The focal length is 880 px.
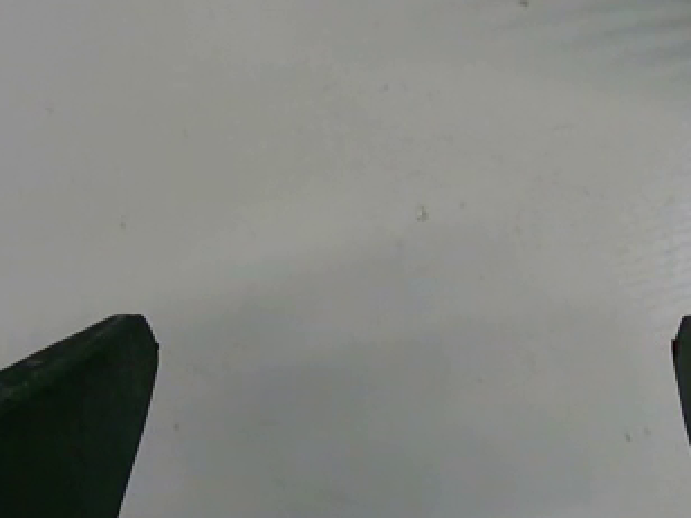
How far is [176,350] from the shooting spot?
15.56 inches

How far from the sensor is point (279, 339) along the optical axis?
15.01 inches

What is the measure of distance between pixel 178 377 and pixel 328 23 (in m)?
0.17

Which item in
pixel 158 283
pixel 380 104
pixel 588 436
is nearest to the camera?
pixel 588 436

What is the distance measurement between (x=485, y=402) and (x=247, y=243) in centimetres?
12.2

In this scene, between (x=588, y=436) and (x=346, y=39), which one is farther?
(x=346, y=39)

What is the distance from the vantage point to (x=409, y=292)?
36.5 centimetres

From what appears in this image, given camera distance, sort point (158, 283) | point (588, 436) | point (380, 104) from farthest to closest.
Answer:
point (158, 283), point (380, 104), point (588, 436)

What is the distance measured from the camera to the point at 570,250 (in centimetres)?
34.6

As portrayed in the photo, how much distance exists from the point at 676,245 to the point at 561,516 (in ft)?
0.39

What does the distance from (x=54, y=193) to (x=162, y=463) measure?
0.430 feet

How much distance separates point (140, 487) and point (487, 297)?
17.5 centimetres

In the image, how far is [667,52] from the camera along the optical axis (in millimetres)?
337

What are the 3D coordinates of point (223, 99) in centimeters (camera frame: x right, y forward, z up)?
(-5.3, 39.2, 7.0)

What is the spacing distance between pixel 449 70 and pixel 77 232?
183 mm

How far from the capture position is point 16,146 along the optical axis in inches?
16.58

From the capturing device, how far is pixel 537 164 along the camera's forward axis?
0.35m

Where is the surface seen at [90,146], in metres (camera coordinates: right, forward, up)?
(-0.114, 0.410, 0.051)

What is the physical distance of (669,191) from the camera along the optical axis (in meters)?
0.34

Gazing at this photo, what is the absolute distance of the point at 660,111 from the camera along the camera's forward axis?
0.34 metres

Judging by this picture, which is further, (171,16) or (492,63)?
(171,16)

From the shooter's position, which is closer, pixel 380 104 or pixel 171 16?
pixel 380 104

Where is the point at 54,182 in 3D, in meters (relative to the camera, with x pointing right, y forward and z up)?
(-0.131, 0.415, 0.035)
